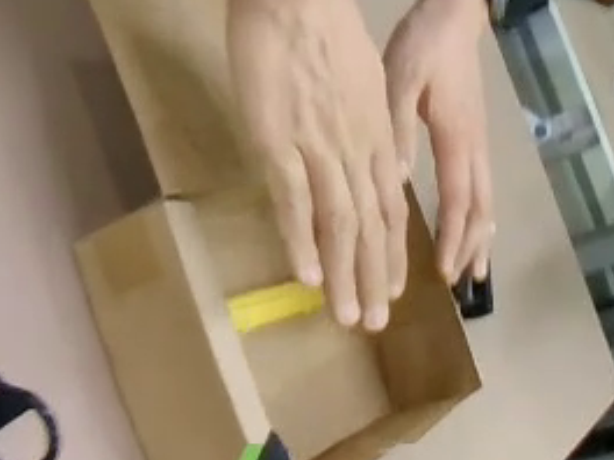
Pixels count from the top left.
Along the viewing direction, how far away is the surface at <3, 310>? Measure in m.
0.433 meters
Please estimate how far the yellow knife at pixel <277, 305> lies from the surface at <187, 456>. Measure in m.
0.155 meters
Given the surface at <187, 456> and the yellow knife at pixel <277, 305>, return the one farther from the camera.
the yellow knife at pixel <277, 305>
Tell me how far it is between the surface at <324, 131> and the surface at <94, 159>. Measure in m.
0.180 meters
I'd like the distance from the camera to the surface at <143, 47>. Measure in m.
0.459 meters
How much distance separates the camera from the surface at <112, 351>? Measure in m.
0.473 meters
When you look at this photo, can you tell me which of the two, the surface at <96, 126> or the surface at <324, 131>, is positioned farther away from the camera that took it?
the surface at <96, 126>
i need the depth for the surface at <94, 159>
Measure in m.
0.511 meters
